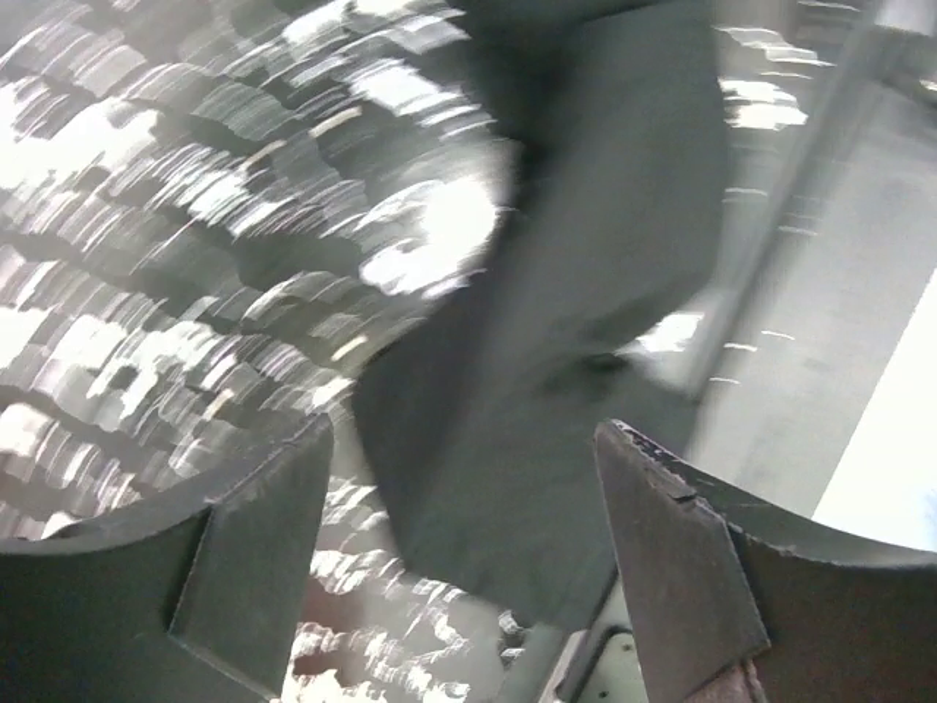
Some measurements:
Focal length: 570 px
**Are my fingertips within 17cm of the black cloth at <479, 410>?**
no

